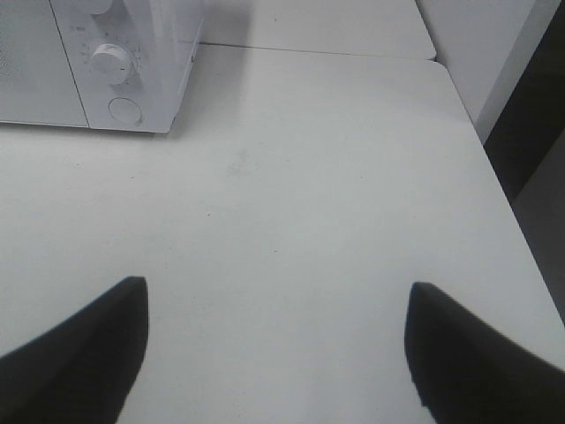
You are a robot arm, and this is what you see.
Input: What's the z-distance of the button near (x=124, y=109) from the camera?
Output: Close to 49.7 cm.
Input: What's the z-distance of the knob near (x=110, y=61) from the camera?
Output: Close to 43.7 cm.
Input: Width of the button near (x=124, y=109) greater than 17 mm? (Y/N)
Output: Y
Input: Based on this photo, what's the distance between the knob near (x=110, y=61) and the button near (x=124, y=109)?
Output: My estimate is 7.0 cm.
